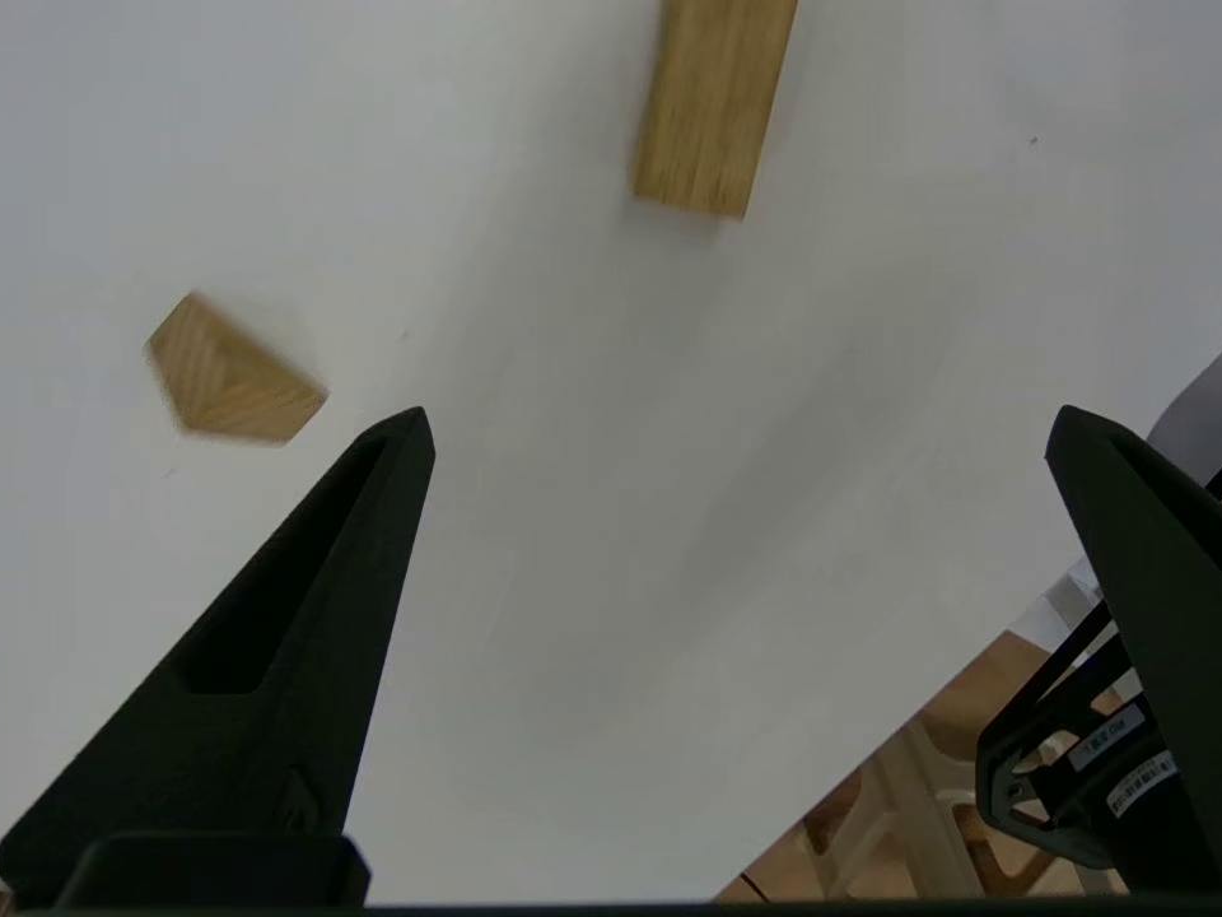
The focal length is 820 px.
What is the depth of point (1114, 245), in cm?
25.4
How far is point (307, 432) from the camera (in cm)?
26.6
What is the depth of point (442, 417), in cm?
26.6
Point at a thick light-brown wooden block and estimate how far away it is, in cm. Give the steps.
Position in the image: (722, 49)
Endpoints: (650, 87), (771, 110)
Span in pixels = √((771 - 650)² + (110 - 87)²) = 123 px
Real span ≈ 2.9 cm
Distance from the camera = focal length × real span / span in pixels = 820 × 2.9 / 123 = 19.3 cm
